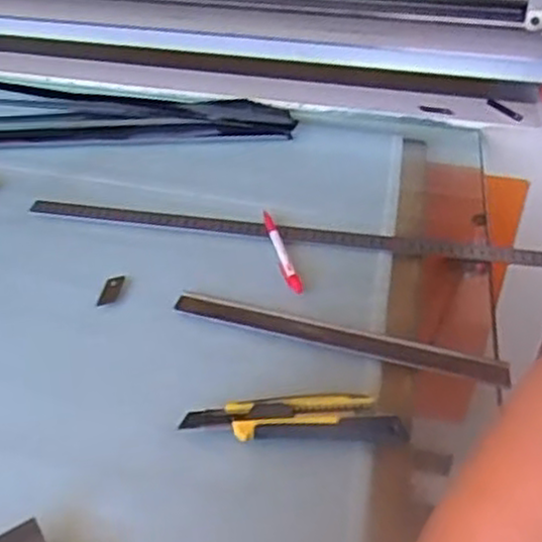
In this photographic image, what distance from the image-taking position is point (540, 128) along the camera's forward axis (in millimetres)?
1053

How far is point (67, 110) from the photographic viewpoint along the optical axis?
1.045 metres

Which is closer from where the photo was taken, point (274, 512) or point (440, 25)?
point (274, 512)

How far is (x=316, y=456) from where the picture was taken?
1.859 feet

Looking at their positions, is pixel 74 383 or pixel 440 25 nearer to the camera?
pixel 74 383

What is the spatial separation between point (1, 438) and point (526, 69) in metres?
0.830

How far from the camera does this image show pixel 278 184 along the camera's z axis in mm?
1066

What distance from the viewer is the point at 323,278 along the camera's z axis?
29.63 inches

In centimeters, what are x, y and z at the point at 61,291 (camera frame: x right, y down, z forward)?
(-20.5, 2.0, 71.5)

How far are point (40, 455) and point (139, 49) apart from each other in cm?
75.5

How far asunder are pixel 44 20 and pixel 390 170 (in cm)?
56.3

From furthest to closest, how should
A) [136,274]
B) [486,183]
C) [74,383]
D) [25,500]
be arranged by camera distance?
[486,183], [136,274], [74,383], [25,500]

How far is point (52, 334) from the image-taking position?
26.11 inches

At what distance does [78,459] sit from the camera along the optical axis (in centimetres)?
56.3

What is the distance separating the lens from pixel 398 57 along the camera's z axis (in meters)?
1.035

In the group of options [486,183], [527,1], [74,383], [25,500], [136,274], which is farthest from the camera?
[486,183]

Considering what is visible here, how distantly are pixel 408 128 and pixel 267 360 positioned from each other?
1.698 feet

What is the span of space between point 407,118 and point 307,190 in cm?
17.0

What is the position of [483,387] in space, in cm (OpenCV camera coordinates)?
(17.1, 9.3, 64.4)

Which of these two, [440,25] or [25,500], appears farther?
[440,25]

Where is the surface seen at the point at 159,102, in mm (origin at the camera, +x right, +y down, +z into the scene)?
(-165, -251, 1087)

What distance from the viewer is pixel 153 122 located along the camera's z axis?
1016 millimetres

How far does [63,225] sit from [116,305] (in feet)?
0.515
